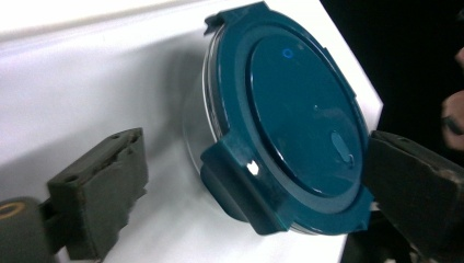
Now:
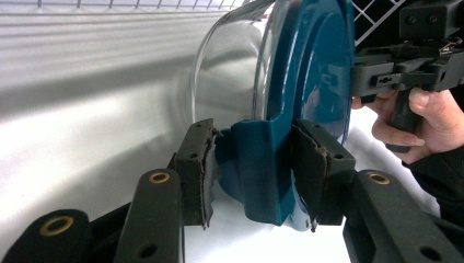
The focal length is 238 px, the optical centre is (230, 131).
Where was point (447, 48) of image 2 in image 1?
out of view
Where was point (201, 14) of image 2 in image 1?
out of view
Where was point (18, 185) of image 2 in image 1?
out of view
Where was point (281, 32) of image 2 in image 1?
moved
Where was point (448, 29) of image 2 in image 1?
out of view
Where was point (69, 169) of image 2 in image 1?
out of view
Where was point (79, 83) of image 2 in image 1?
out of view
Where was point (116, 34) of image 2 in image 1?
out of view
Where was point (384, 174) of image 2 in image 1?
on the gripper
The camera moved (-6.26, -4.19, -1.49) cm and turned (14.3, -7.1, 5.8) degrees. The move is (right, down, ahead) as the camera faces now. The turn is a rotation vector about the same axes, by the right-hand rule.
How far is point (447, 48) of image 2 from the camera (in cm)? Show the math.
Same point in image 1: out of view, so can't triangulate
Estimated depth ≈ 20.5 cm
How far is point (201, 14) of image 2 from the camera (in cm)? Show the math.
Same point in image 1: out of view, so can't triangulate
Estimated depth ≈ 27.4 cm
